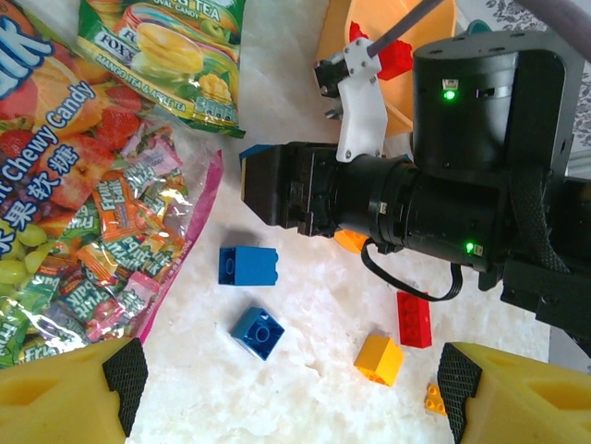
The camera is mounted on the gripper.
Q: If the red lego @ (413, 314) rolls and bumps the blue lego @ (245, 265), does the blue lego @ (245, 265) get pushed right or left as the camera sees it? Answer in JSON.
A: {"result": "left"}
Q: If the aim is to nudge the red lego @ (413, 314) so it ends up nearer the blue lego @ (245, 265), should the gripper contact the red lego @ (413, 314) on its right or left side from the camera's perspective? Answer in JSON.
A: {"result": "right"}
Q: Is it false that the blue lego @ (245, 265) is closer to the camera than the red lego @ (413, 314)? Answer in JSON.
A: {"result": "no"}
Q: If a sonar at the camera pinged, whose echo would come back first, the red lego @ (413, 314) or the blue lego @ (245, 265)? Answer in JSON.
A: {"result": "the blue lego"}
